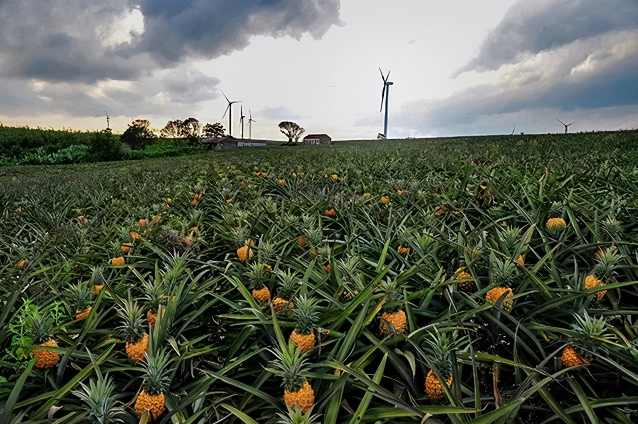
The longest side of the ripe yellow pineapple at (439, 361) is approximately 0.24 m.
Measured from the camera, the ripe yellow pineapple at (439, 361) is 1.57 m away.
